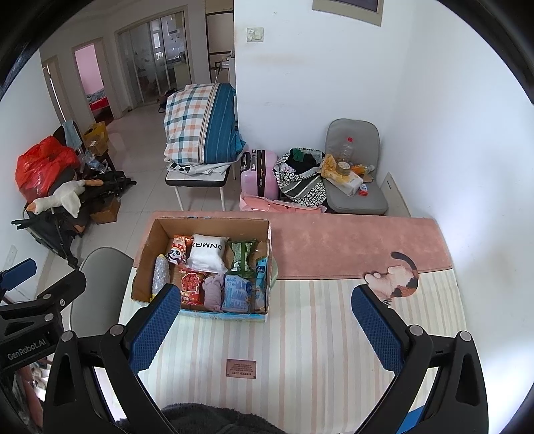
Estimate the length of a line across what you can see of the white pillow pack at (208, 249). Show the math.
Actual span ≈ 10.1 cm
Edges: (206, 272), (210, 236)
Apparent span = √((210 - 206)² + (272 - 236)²) = 36 px
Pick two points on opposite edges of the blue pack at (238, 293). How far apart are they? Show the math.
Actual span ≈ 7.1 cm
Edges: (223, 292), (251, 295)
Apparent span = √((251 - 223)² + (295 - 292)²) = 28 px
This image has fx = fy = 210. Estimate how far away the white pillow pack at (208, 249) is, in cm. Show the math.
Distance = focal length × actual span / apparent span = 210 × 10.1 / 36 = 58.9 cm
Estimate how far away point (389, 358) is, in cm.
6.3
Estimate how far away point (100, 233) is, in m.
1.463
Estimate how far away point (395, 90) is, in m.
0.853
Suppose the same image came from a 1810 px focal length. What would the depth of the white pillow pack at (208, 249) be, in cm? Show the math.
Distance = focal length × actual span / apparent span = 1810 × 10.1 / 36 = 507.8 cm
